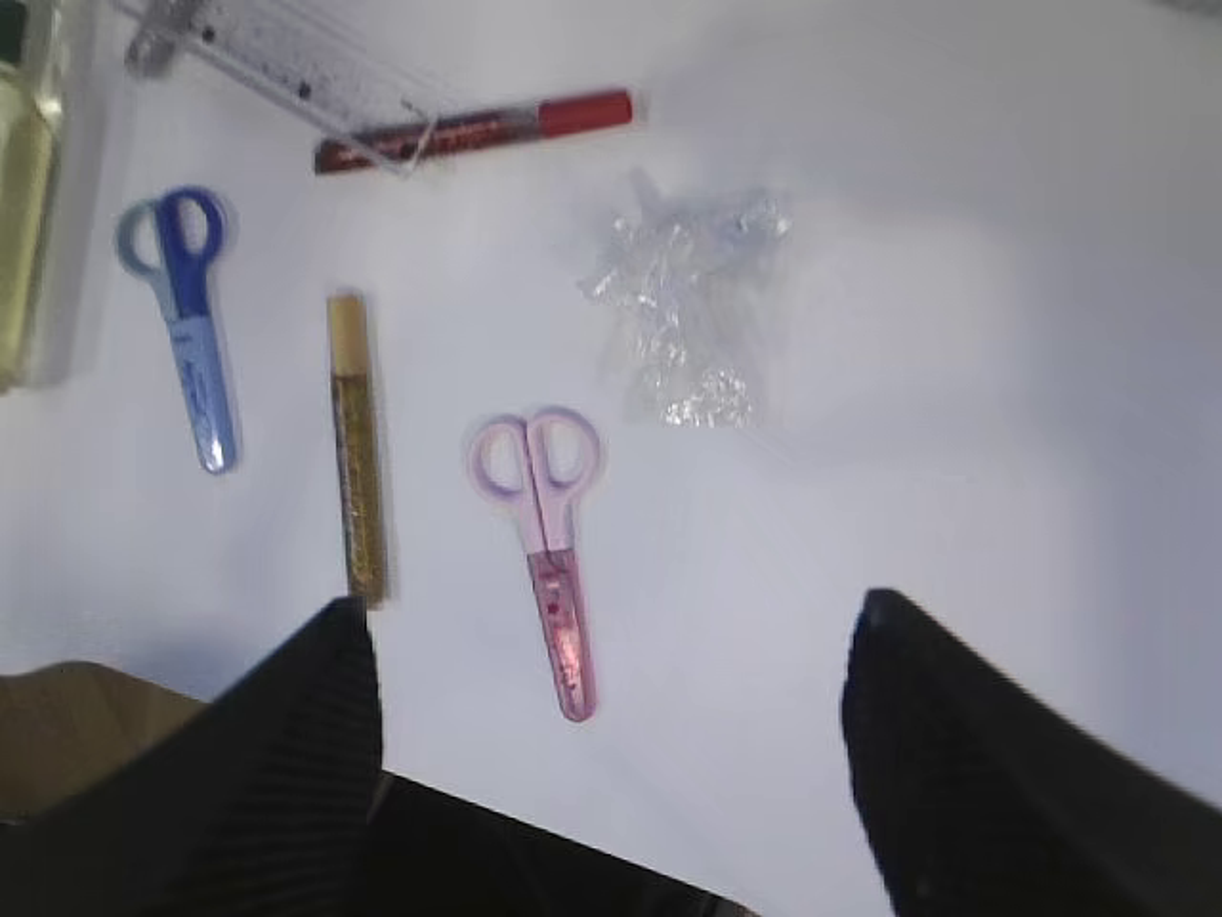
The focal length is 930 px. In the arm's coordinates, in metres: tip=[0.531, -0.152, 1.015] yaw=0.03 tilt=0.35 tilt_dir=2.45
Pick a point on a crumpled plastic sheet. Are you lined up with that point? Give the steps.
Crumpled plastic sheet: at (684, 306)
Where the gripper would land: (761, 373)
Gap right in the picture: about -0.030 m
Gap up in the picture: about 0.023 m
Picture right, in the arm's axes = (cos(yaw), sin(yaw)) = (cos(0.03), sin(0.03)) = (1.000, 0.030)
Picture up, in the arm's axes = (-sin(yaw), cos(yaw)) = (-0.030, 1.000)
Move = gap right * picture right + gap up * picture up = -0.030 * (1.000, 0.030) + 0.023 * (-0.030, 1.000) = (-0.031, 0.022) m
Goal = tip + move = (0.531, -0.152) + (-0.031, 0.022) = (0.500, -0.130) m
Distance to move = sqrt((-0.031)^2 + 0.022^2) = 0.038 m
Lined up (within 0.02 m)? 0.038 >= 0.02, so no
